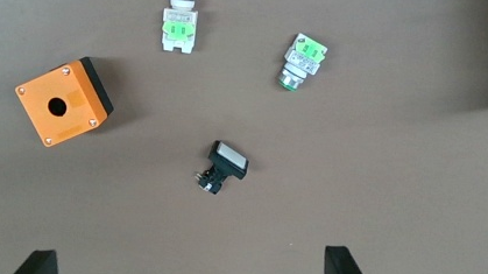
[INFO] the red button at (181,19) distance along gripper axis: 36.1 centimetres
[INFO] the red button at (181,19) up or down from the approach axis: Up
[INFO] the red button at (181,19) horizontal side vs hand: Left
